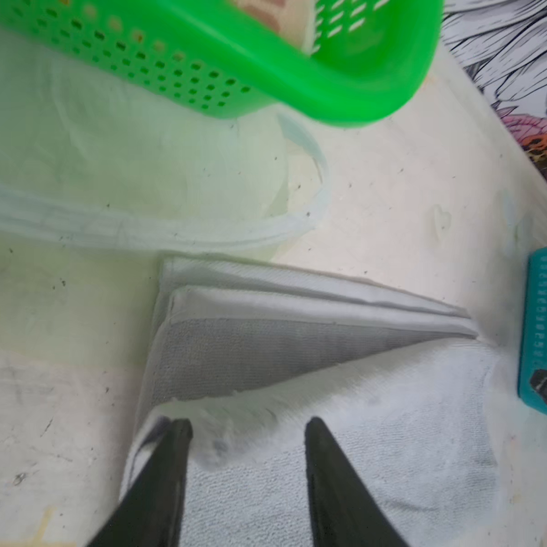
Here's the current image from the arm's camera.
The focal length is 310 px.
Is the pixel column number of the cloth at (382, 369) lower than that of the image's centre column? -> No.
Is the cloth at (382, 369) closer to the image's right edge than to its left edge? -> Yes.
